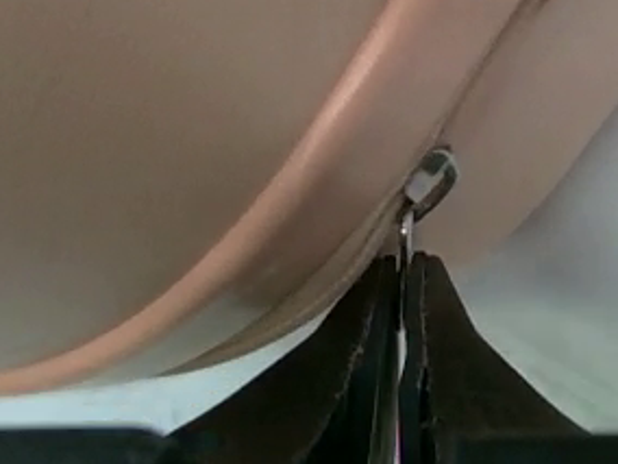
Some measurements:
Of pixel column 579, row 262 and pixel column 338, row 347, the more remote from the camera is pixel column 579, row 262.
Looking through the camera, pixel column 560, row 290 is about 21 cm away.
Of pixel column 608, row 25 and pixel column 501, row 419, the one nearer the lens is pixel column 501, row 419.
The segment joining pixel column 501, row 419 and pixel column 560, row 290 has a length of 14 cm.
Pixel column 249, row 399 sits 9 cm from the camera.
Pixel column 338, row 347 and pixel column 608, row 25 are 9 cm apart.
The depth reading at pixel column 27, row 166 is 10 cm.
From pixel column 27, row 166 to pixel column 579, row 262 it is 15 cm.
